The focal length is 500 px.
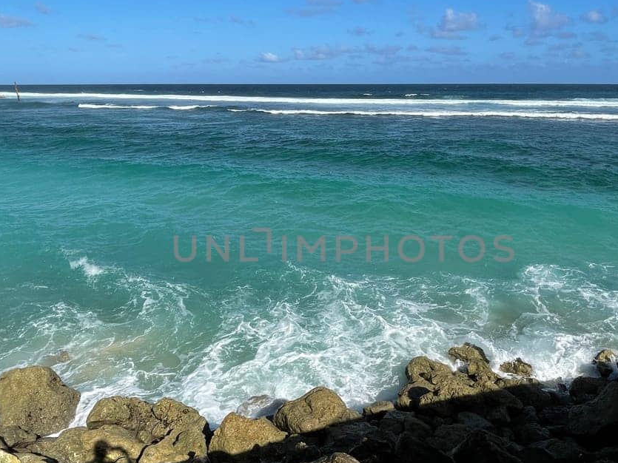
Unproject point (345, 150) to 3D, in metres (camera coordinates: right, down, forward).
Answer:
(2.28, -4.87, 30.52)

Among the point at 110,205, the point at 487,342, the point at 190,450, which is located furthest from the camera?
the point at 110,205

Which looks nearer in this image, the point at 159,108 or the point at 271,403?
the point at 271,403

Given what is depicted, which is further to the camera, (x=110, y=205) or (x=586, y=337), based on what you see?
(x=110, y=205)

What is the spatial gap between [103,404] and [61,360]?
235 centimetres

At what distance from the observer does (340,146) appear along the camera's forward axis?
31957 mm

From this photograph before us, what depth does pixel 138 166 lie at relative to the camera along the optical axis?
27.5 meters

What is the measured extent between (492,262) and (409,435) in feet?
30.9

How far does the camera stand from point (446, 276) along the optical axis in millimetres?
12984

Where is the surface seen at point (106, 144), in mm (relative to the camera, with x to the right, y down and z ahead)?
(-13354, -5737, 34643)

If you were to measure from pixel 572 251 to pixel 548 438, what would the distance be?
9.41 metres

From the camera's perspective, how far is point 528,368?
8.95 m

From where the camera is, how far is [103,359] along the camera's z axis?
9945 millimetres

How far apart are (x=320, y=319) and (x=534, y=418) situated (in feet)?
16.5

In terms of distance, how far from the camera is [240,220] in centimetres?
1807

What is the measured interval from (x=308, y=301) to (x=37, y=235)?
9933mm

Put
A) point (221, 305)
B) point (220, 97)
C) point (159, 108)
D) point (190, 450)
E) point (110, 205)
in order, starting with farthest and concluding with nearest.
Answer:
point (220, 97)
point (159, 108)
point (110, 205)
point (221, 305)
point (190, 450)

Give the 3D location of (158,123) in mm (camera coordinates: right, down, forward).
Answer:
(-13169, -9567, 45986)

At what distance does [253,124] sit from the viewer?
43454mm

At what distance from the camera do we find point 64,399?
27.9 feet

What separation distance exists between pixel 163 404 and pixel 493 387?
5329mm

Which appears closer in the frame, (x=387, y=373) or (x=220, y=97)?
(x=387, y=373)

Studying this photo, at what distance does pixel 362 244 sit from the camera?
613 inches
